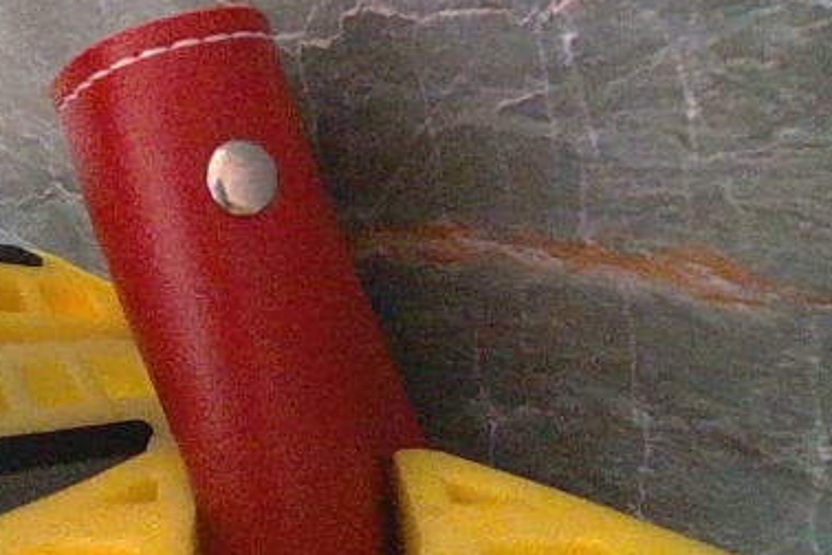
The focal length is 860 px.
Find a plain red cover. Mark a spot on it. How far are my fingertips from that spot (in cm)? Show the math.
Where the fingertips would meet: pixel (313, 486), depth ≈ 9.3 cm
Plain red cover: pixel (274, 377), depth ≈ 7.9 cm
Forward = object depth - fingertip depth = 7.9 - 9.3 = -1.4 cm
Right of the fingertips ≈ -0.4 cm
Down from the fingertips ≈ -1.5 cm
Total distance = √(forward² + right² + down²) = √((-1.4)² + (-0.4)² + (-1.5)²) = 2.1 cm
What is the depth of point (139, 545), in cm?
7.0
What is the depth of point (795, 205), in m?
0.081
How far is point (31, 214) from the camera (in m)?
0.183
